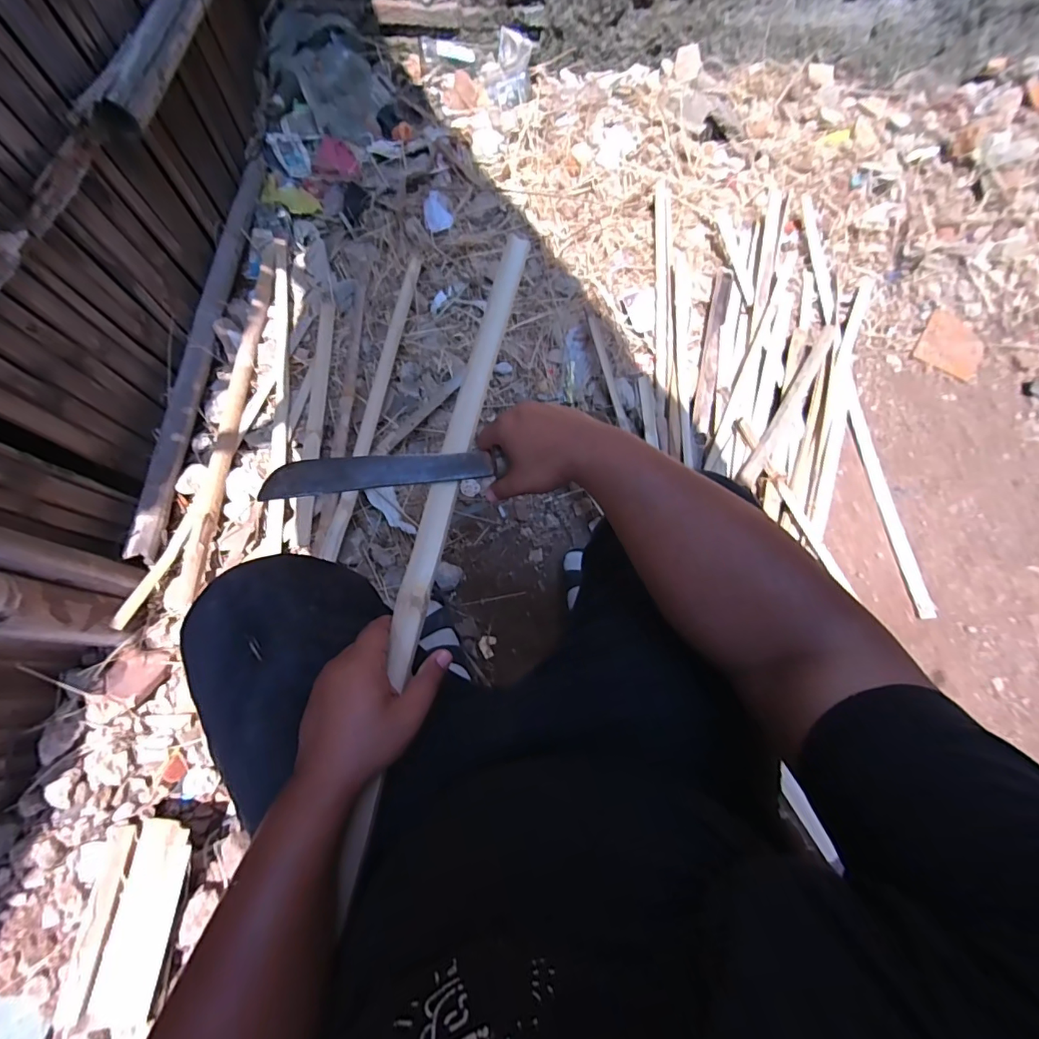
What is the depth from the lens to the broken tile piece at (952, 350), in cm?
105.1
